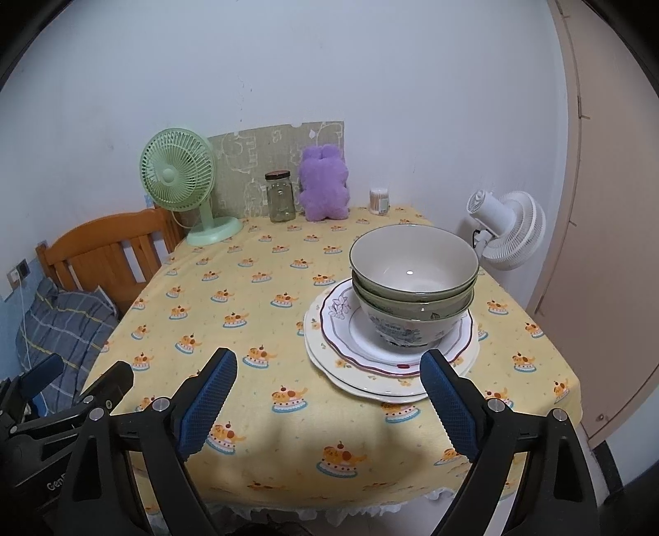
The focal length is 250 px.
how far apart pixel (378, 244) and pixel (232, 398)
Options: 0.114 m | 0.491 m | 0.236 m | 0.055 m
0.236 m
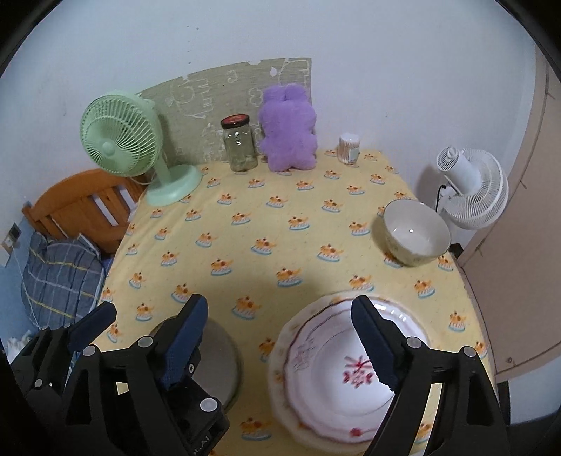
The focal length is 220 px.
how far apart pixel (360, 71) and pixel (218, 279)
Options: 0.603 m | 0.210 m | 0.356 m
0.603 m
